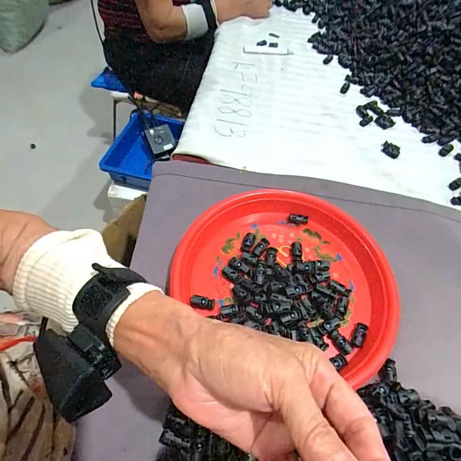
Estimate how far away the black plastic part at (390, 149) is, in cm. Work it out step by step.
Edge pixels: (381, 144), (399, 155)
True size ~ 3.5 cm
Apparent size = sqrt((399 - 381)**2 + (155 - 144)**2) = 21 px
Focal length ~ 310 px
Depth = focal length * true size / apparent size = 310 * 3.5 / 21 = 51.7 cm
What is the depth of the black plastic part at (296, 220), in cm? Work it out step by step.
Edge pixels: (286, 218), (308, 221)
True size ~ 3.0 cm
Apparent size = sqrt((308 - 286)**2 + (221 - 218)**2) = 22 px
Depth = focal length * true size / apparent size = 310 * 3.0 / 22 = 42.3 cm
